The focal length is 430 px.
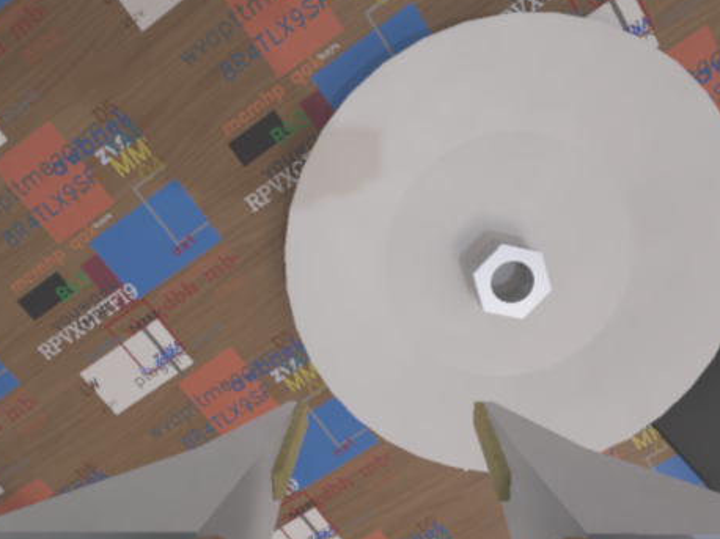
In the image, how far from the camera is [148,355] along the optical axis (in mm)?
278

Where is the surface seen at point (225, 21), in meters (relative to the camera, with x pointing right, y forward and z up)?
(-0.071, 0.234, 0.133)

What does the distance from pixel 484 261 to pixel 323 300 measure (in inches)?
3.67

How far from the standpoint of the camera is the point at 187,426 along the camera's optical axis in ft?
0.942

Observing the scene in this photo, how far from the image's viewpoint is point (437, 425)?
0.858 feet

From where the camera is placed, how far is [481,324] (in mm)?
259

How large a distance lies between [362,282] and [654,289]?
0.568ft

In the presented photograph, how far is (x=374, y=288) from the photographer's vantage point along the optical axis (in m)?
0.255

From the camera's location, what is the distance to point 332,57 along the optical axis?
0.235 meters

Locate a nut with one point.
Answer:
[524, 289]

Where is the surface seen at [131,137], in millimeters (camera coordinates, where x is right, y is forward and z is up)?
(-128, 249, 74)

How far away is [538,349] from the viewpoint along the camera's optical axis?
0.856 ft

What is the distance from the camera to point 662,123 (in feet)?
0.719

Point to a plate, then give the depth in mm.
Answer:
(533,173), 239 mm

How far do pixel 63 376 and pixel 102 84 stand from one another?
0.592ft
